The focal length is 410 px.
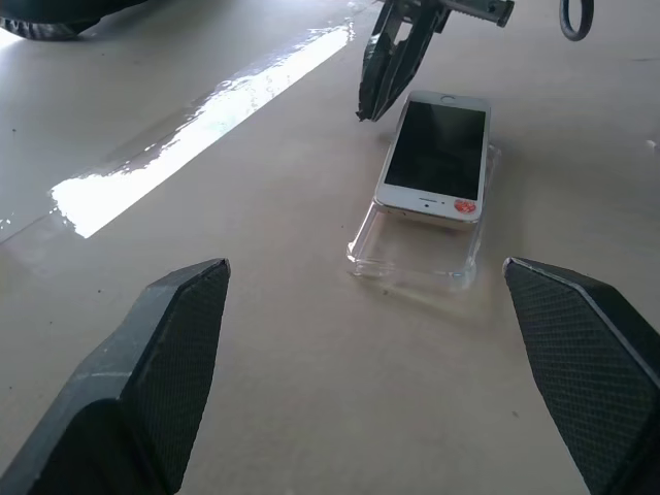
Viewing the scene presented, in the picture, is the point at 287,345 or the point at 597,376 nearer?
the point at 597,376

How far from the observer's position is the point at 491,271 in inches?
7.25

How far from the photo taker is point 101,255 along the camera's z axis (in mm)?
196

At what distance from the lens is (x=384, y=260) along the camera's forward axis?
0.628 ft

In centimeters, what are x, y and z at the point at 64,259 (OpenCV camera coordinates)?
(-12.9, 0.5, 19.5)

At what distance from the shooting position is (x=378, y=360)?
0.16 meters

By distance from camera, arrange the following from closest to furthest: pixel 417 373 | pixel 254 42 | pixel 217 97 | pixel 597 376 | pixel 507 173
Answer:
1. pixel 597 376
2. pixel 417 373
3. pixel 507 173
4. pixel 217 97
5. pixel 254 42

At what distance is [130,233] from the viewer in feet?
0.68

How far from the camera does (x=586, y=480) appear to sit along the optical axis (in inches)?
2.77

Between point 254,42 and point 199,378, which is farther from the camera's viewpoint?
point 254,42

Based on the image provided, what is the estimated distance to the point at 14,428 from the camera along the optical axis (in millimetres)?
139

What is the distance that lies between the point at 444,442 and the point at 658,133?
24.8 cm

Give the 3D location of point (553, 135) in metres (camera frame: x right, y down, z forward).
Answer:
(0.142, -0.072, 0.255)

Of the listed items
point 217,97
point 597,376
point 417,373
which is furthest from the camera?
point 217,97

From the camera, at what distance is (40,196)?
8.96 inches

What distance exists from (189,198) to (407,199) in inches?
4.66

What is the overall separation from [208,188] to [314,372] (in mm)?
128

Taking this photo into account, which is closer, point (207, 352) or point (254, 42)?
point (207, 352)

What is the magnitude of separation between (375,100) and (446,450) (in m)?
0.20

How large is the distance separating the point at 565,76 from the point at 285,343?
0.991 ft

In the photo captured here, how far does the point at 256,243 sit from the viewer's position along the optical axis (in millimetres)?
200

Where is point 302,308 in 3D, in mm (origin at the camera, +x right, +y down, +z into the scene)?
(-12, 26, 174)

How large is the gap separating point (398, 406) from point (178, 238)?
0.431 ft
